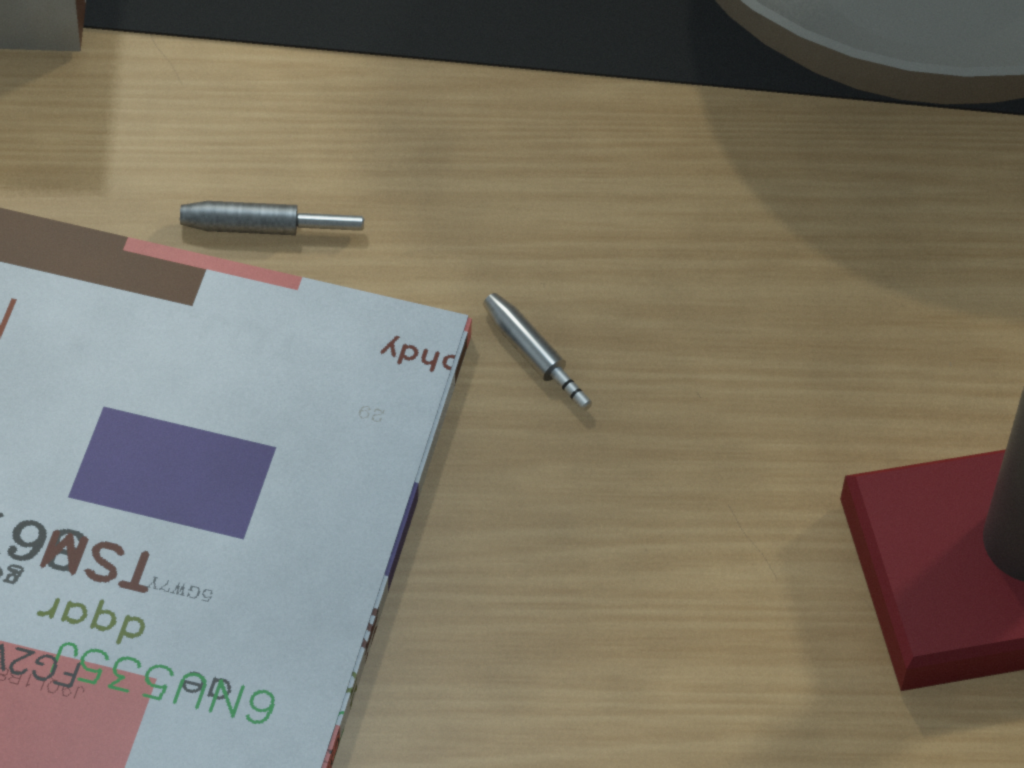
### If I'm looking through this camera, how far away is point (975, 29)? Use mm. Roughly is fine. Leave out the unit.
955

### Estimate the camera's range to point (947, 695). Use mm. Roughly is fine. Leave out the unit.
841

### Can you measure point (947, 695) to the plug near (533, 346)? Use mm. Roughly is fine. Leave out the unit.
140

### Tell me the distance between the camera and the plug near (533, 346). Use mm. Roughly is fine. Leave out the unit.
886

### Estimate the real-world distance between point (641, 131) and point (963, 736). Use mm. Roughly is fine. Leave out the unit.
200

### Please tell me the depth of point (641, 131) as seen from the camera. Use mm. Roughly is fine. Leave out the unit.
937

